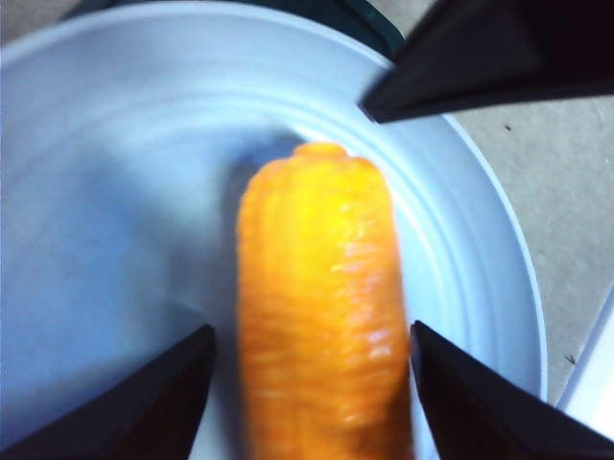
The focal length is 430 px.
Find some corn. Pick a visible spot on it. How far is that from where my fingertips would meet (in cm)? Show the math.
Where the fingertips would meet: at (317, 335), depth: about 12.3 cm
Corn: at (322, 307), depth: about 10.2 cm
Ahead = object depth - fingertip depth = 10.2 - 12.3 = -2.1 cm
Right of the fingertips: about 0.1 cm
Down from the fingertips: about -1.2 cm
Distance = sqrt(ahead^2 + right^2 + down^2) = sqrt((-2.1)^2 + 0.1^2 + (-1.2)^2) = 2.4 cm
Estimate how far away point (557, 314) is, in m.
0.297
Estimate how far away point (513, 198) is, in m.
0.304
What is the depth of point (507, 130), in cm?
31.2
